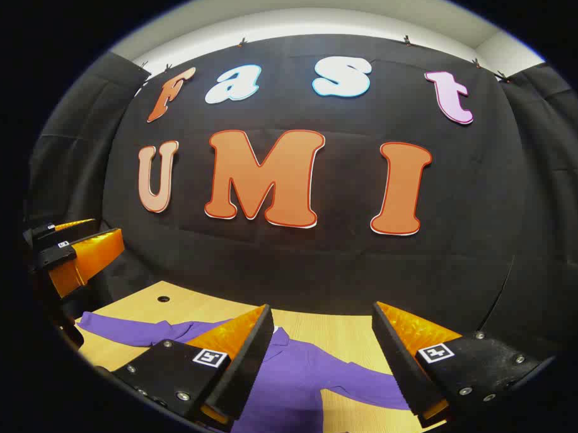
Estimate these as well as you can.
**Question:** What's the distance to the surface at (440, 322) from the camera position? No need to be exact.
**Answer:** It's 56 centimeters away.

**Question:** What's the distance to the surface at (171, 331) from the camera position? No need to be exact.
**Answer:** It's 44 centimeters away.

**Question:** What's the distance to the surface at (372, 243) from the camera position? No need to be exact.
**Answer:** It's 56 centimeters away.

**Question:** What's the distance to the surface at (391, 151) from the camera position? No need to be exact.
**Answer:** It's 47 centimeters away.

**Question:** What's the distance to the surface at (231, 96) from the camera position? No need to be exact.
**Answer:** It's 55 centimeters away.

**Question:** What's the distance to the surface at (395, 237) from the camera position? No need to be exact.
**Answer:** It's 54 centimeters away.

